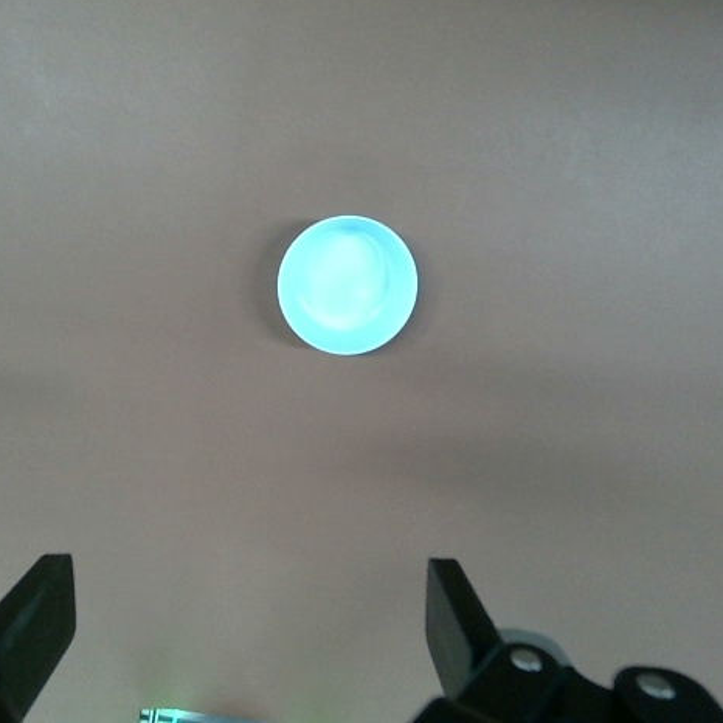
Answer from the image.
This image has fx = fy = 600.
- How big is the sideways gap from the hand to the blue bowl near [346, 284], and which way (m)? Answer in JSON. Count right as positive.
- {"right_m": 0.062}
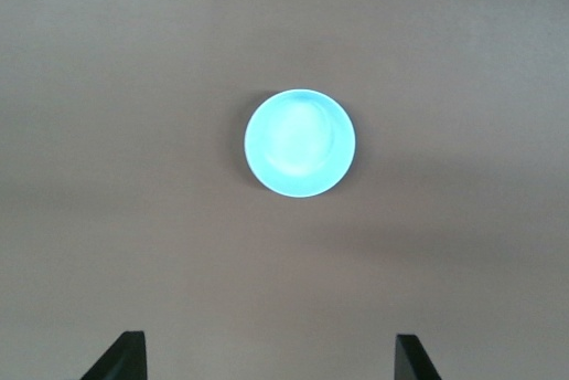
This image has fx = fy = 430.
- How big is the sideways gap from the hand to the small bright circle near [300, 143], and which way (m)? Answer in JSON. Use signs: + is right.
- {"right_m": 0.011}
